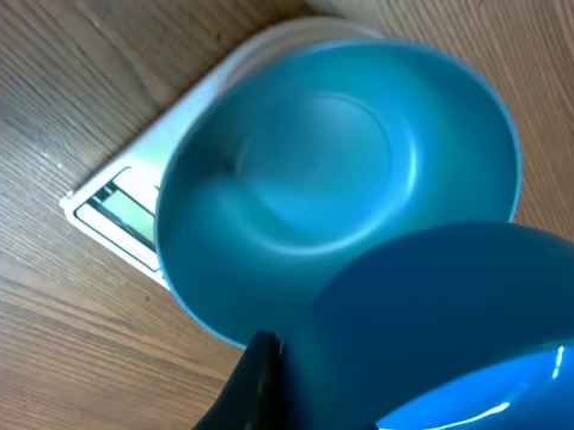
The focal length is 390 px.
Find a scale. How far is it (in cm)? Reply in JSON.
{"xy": [109, 208], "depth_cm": 23.9}
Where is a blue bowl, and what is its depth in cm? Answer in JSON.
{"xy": [350, 151], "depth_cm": 23.5}
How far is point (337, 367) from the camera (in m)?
0.067
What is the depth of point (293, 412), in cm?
6.6
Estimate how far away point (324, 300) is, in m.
0.084
